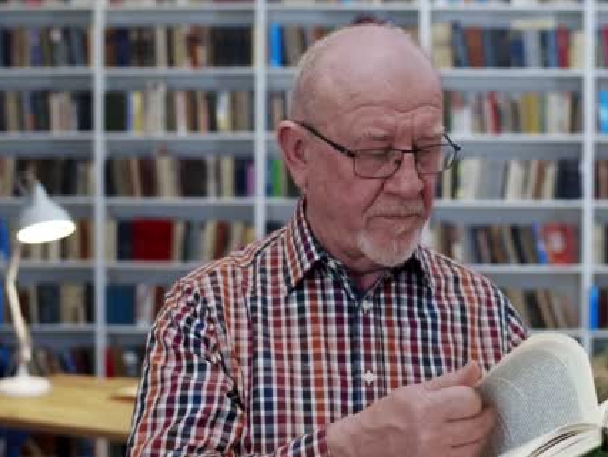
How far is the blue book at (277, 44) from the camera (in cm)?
569.5
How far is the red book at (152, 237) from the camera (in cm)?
578.9
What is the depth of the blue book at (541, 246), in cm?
569.9
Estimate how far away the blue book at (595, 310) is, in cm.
563.7
